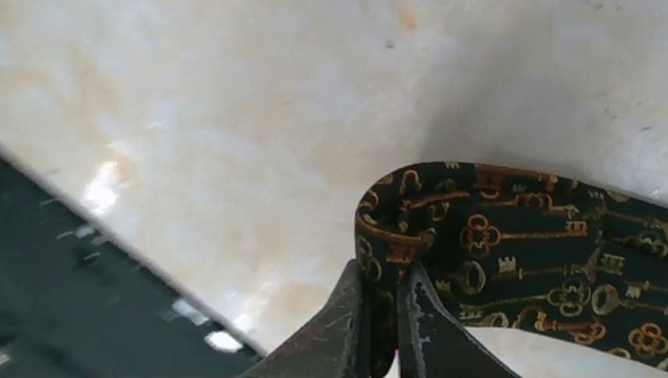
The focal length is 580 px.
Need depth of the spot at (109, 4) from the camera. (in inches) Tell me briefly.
The depth of the spot at (109, 4) is 7.3 inches.

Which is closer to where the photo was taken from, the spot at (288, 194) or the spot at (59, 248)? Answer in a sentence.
Between the spot at (288, 194) and the spot at (59, 248), the lens is nearest to the spot at (288, 194).

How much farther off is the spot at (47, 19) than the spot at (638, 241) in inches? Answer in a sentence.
The depth of the spot at (47, 19) minus the depth of the spot at (638, 241) comes out to 1.6 inches.

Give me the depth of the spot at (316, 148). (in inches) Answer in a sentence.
The range from the camera to the spot at (316, 148) is 7.1 inches.

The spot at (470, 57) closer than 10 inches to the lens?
Yes

